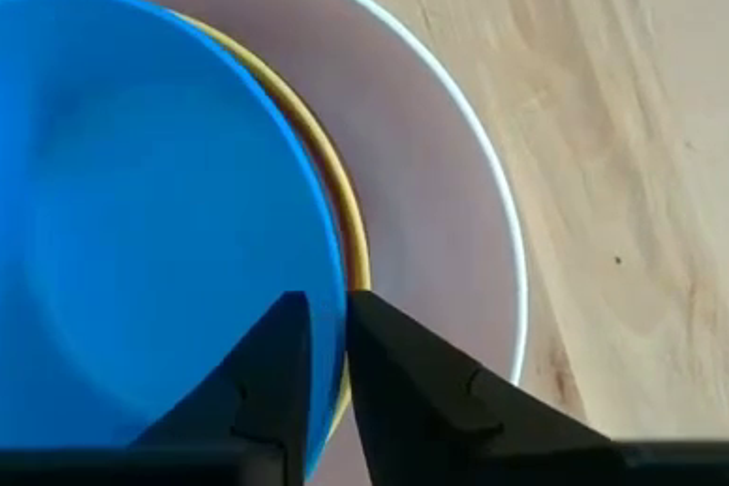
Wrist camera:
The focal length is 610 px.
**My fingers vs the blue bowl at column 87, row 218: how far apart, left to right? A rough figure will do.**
left 6 centimetres

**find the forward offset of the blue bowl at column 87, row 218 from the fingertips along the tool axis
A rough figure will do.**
5 centimetres

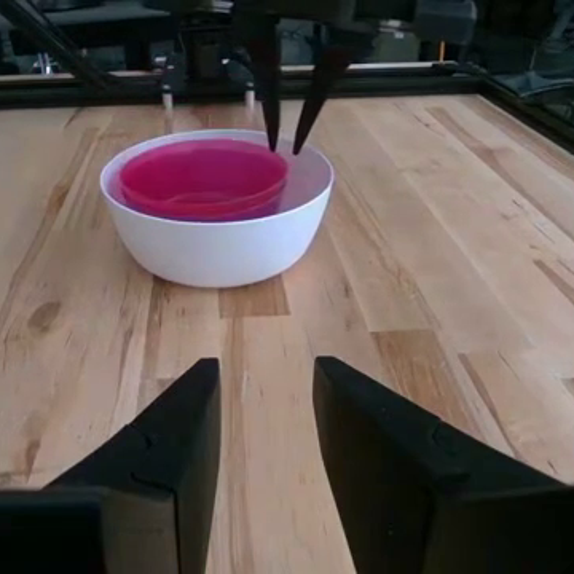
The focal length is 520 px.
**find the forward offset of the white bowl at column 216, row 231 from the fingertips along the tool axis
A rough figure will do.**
20 centimetres

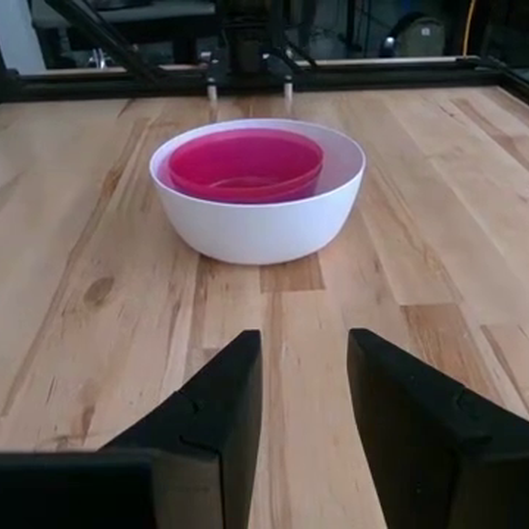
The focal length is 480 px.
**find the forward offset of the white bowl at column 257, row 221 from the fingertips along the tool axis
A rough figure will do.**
21 centimetres

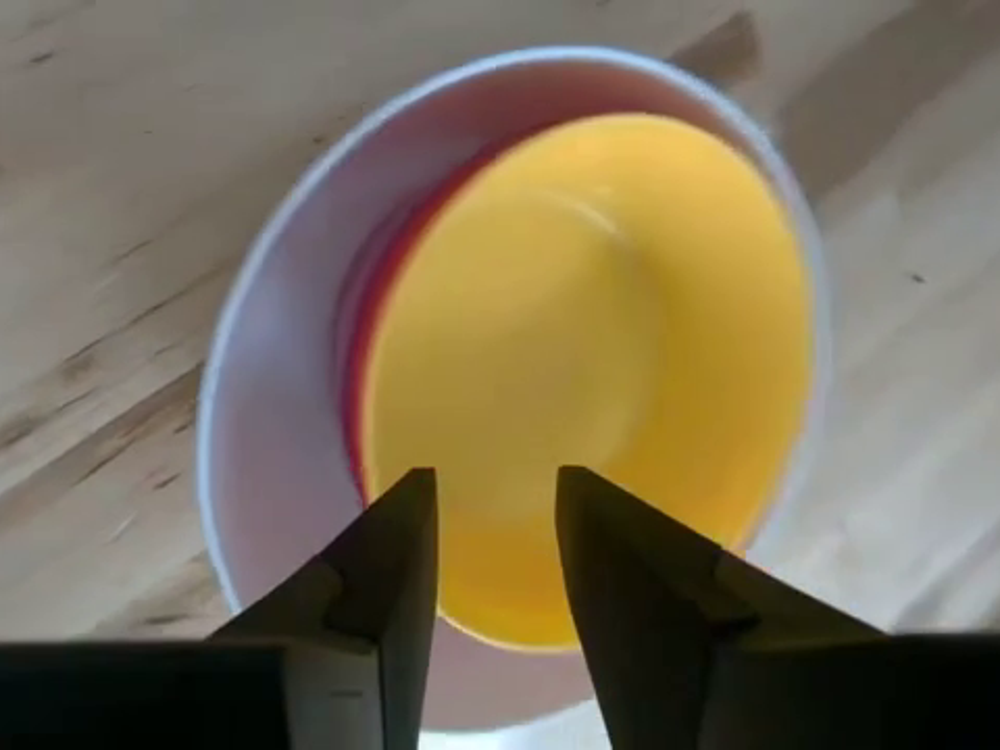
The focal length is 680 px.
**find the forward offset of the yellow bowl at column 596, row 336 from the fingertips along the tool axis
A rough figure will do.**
9 centimetres

